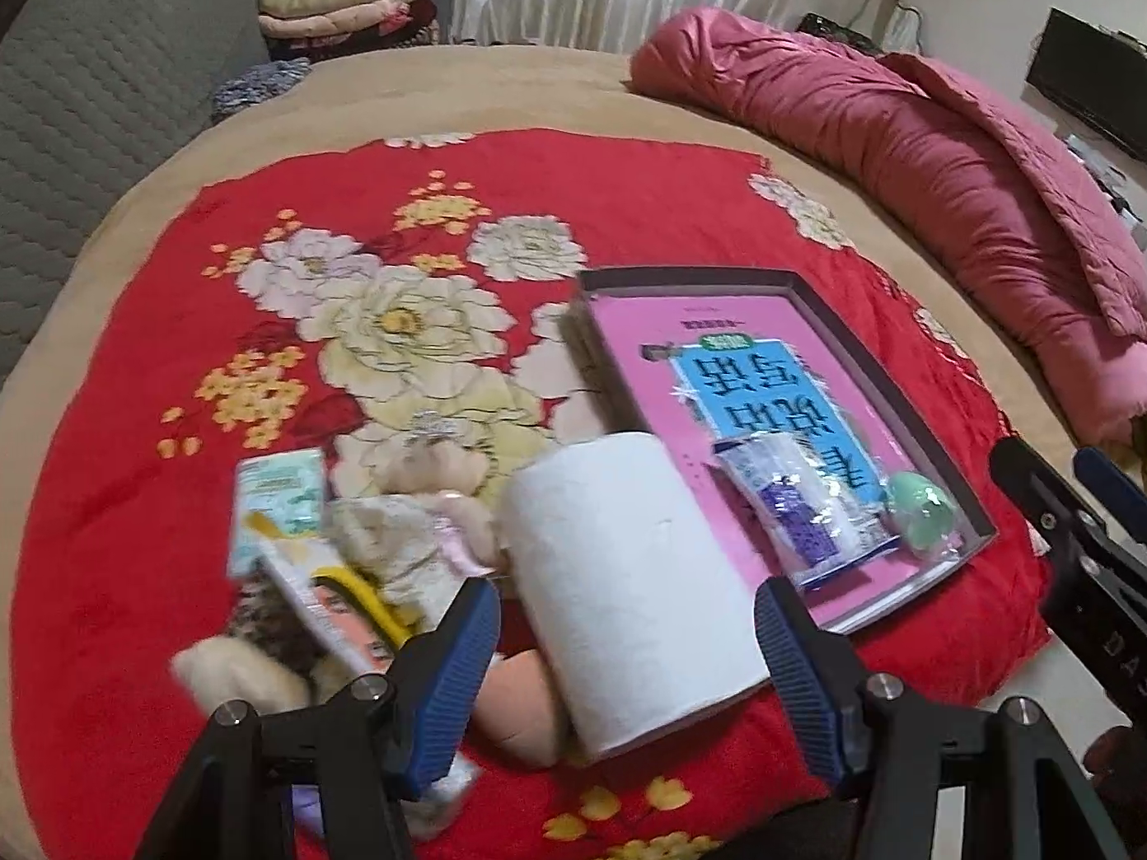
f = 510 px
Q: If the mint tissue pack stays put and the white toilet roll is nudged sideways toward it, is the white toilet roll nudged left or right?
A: left
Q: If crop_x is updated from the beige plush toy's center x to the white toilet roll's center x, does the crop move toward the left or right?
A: right
